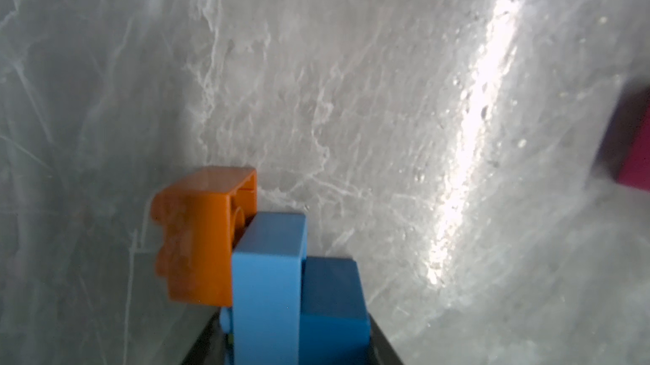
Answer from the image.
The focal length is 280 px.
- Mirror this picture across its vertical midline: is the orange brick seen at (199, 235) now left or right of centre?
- Right
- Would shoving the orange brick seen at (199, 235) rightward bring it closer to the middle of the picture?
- Yes
